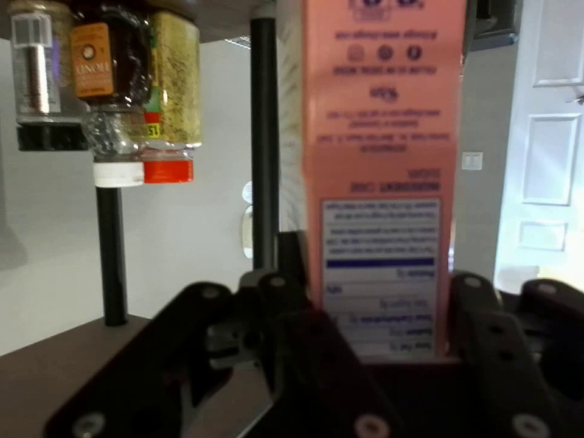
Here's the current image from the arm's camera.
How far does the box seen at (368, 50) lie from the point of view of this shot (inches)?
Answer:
Looks like 4.3 in.
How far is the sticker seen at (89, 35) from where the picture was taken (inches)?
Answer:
The sticker seen at (89, 35) sits about 13.2 in away.
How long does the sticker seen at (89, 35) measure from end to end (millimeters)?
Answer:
Roughly 52 mm at its longest.
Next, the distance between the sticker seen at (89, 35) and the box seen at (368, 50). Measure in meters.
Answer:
approx 0.293 m
